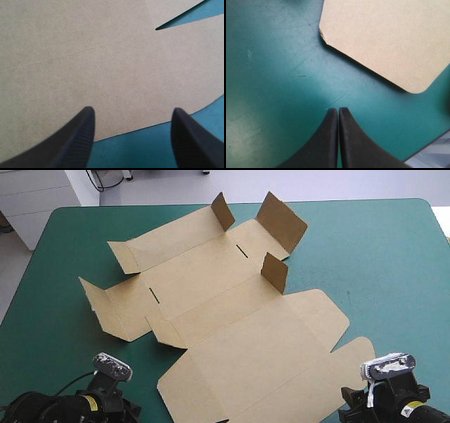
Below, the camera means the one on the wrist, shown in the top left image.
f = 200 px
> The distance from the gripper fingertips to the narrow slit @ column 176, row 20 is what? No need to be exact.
6 inches
